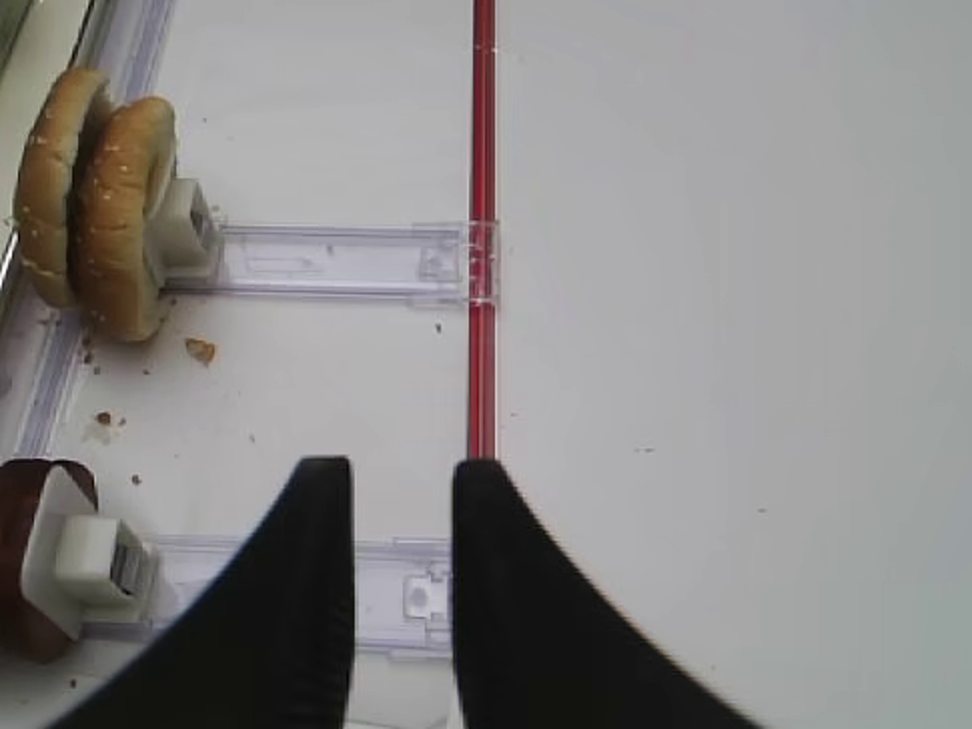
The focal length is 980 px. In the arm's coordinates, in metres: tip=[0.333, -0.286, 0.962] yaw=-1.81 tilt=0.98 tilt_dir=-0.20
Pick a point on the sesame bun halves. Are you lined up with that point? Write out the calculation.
Sesame bun halves: at (99, 217)
Where the gripper would land if it went straight down: below the picture
Error right in the picture ≈ -0.110 m
Error up in the picture ≈ 0.159 m
Picture right, in the arm's axes = (cos(yaw), sin(yaw)) = (cos(-1.81), sin(-1.81)) = (-0.237, -0.972)
Picture up, in the arm's axes = (-sin(yaw), cos(yaw)) = (0.972, -0.237)
Move = error right × picture right + error up × picture up = -0.110 × (-0.237, -0.972) + 0.159 × (0.972, -0.237) = (0.181, 0.069) m
New position = tip + move = (0.333, -0.286) + (0.181, 0.069) = (0.514, -0.217) m
Distance to move = √(0.181² + 0.069²) = 0.194 m
Lined up (within 0.02 m)? 0.194 ≥ 0.02, so no
